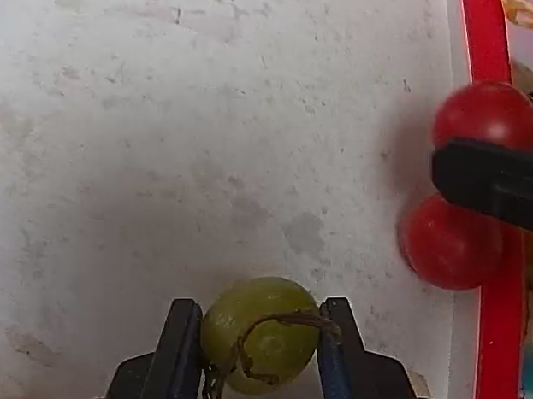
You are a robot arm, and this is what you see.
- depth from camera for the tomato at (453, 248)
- 15 cm
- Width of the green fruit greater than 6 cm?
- no
